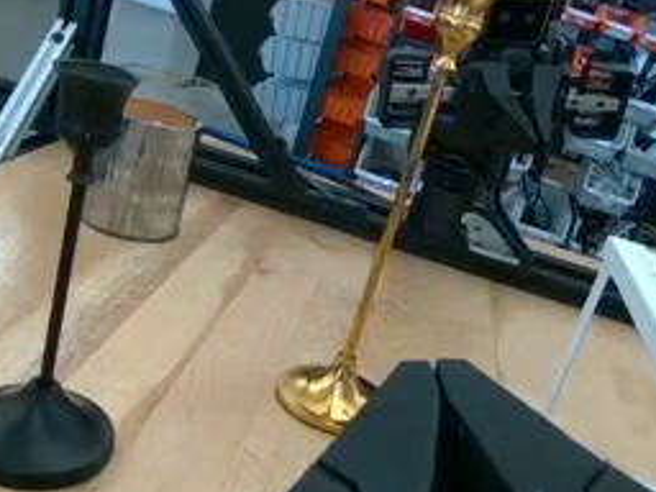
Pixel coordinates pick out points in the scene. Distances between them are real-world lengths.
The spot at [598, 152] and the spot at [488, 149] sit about 170.6 cm from each other.
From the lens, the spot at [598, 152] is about 230.3 cm away.
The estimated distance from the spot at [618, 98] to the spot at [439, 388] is 55.8 cm.
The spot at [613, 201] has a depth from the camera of 230.3 cm.
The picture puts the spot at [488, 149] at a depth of 72.2 cm.
